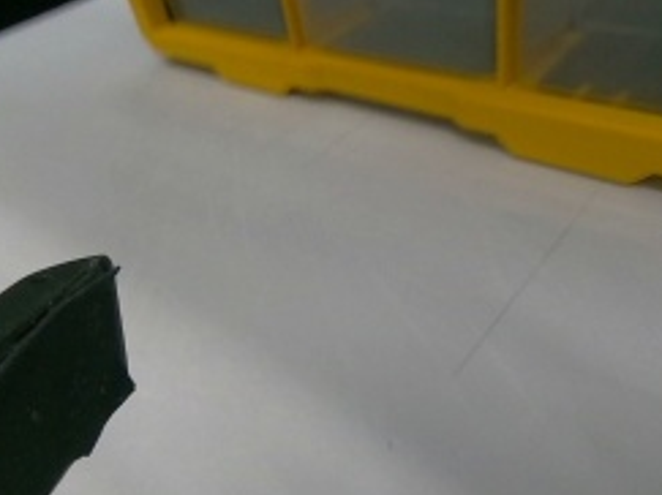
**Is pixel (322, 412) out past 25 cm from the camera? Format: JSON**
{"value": false}

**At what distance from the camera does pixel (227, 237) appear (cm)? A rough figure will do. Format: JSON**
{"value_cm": 24}

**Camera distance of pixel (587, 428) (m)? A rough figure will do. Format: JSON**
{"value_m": 0.15}

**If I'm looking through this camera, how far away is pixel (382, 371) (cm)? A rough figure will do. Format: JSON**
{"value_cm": 17}

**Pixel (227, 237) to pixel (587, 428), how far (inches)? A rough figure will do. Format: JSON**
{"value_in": 6}

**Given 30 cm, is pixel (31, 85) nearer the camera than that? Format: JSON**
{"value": false}

